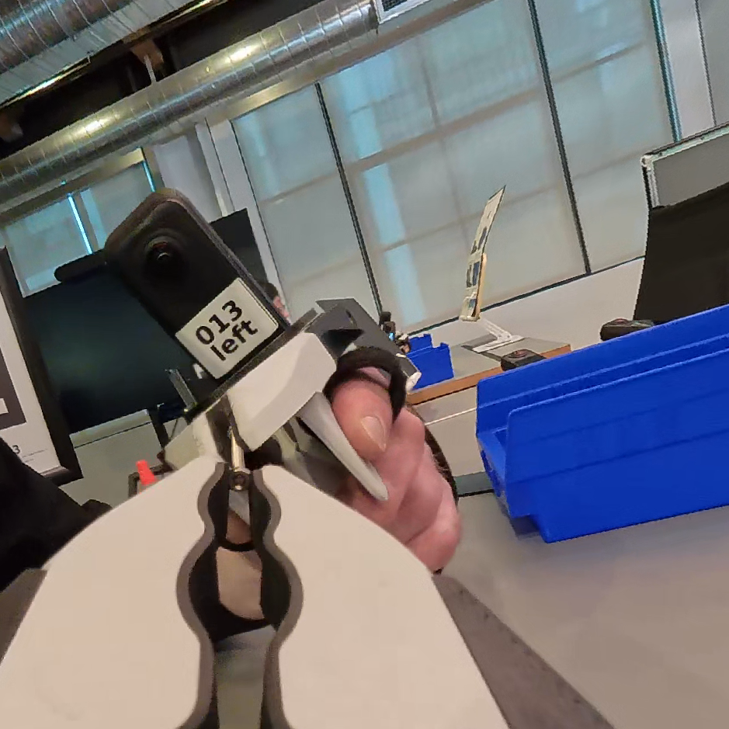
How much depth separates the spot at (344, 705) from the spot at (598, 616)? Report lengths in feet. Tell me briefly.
The gap is 1 ft.
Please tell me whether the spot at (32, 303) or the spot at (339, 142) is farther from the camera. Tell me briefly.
The spot at (339, 142), it's more distant.
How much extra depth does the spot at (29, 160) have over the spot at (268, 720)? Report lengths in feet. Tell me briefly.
About 14 ft further away.
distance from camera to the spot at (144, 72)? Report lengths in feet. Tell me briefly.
Roughly 16 ft from the viewpoint.
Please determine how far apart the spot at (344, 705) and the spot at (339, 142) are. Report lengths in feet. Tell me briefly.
It comes to 18 ft.
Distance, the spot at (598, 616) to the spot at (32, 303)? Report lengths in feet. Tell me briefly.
About 14 ft, straight-line.
